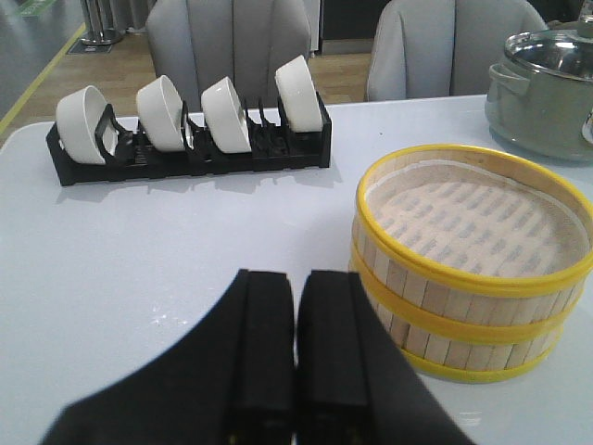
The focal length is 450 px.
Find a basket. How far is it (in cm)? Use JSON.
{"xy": [473, 259], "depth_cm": 41.5}
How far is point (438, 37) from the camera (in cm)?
103.2
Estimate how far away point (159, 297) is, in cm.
49.3
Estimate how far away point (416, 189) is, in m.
0.49
